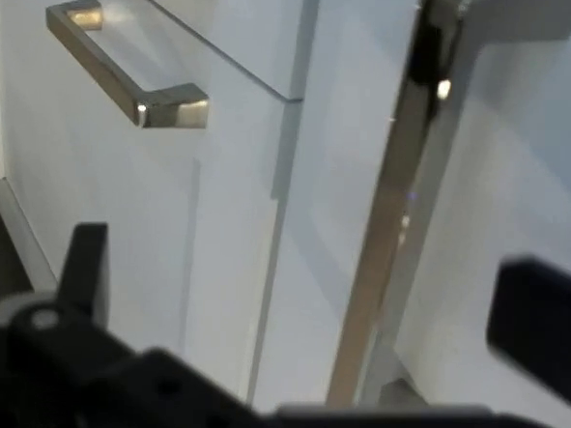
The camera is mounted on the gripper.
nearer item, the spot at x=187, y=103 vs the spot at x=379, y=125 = The spot at x=379, y=125.
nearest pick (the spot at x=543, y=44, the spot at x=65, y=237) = The spot at x=543, y=44.
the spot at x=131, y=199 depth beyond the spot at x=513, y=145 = 236 millimeters.
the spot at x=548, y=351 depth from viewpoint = 149 millimeters.
